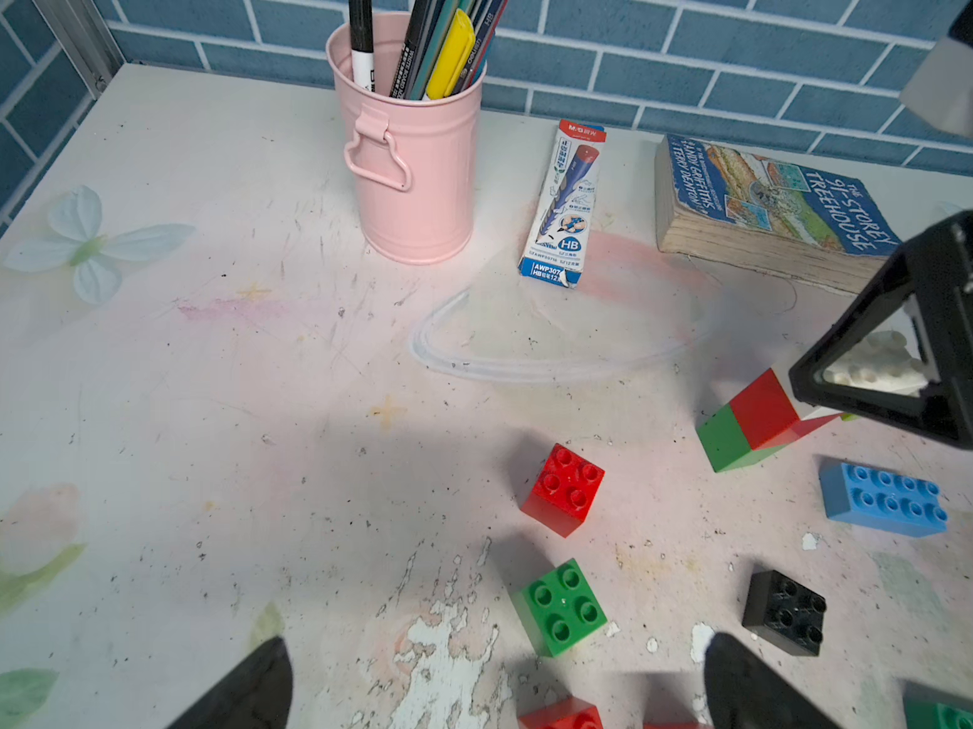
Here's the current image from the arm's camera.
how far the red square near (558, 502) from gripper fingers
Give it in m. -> 0.139
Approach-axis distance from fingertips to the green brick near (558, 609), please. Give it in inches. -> 3.1
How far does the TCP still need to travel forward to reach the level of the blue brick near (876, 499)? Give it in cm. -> 15.4
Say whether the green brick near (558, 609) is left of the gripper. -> no
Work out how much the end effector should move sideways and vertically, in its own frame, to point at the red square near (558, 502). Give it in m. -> right by 0.033, then down by 0.062
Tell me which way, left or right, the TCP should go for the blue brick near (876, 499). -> right
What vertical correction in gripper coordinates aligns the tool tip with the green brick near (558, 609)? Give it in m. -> down by 0.089
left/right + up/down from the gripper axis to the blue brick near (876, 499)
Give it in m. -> right by 0.245, then down by 0.088
